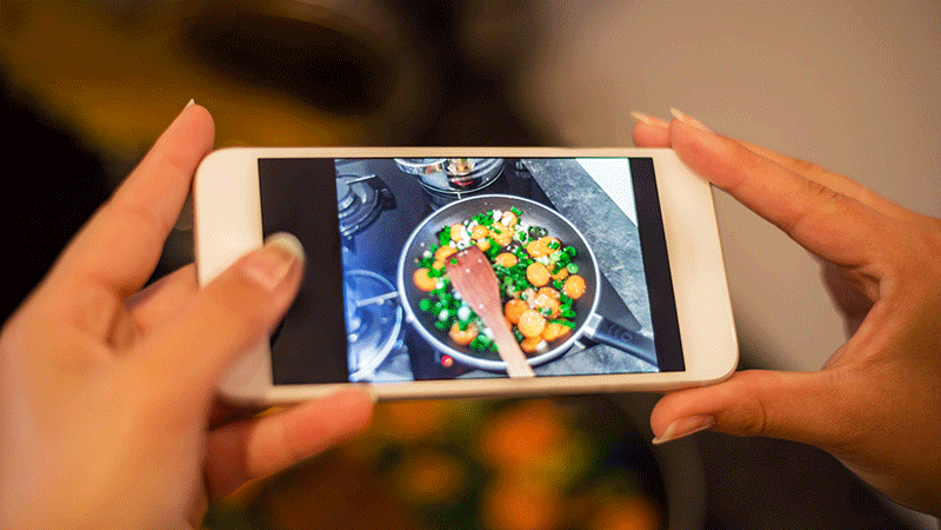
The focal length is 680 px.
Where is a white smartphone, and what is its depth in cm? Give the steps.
Pixel: (542, 251)
Edge pixels: (199, 256), (726, 284)
Apparent span = √((726 - 199)² + (284 - 256)²) = 528 px
Real span ≈ 13.6 cm
Distance from the camera = focal length × real span / apparent span = 680 × 13.6 / 528 = 17.5 cm
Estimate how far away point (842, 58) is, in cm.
24.7
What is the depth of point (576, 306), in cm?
17.6
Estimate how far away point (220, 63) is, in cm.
24.9
